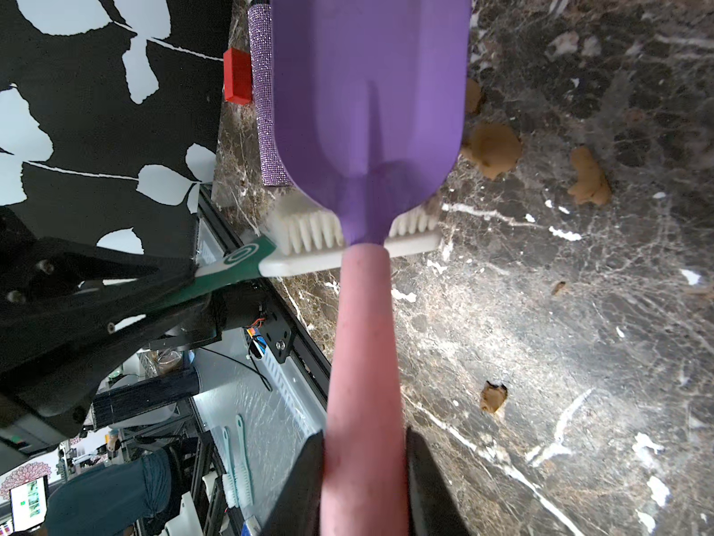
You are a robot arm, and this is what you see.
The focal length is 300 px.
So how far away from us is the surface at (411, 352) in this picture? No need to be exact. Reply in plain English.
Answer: Around 28 centimetres.
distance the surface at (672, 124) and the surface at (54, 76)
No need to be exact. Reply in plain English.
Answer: 68 centimetres or so.
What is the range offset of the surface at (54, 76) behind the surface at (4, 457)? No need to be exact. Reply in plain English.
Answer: About 30 centimetres further away.
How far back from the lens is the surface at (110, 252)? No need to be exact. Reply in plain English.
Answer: 15 centimetres, roughly.
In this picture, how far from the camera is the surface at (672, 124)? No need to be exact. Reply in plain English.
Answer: That's 15 centimetres.
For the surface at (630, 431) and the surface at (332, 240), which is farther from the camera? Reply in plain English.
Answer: The surface at (630, 431) lies farther out.
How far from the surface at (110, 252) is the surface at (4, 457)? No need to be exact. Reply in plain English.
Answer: approx 9 centimetres
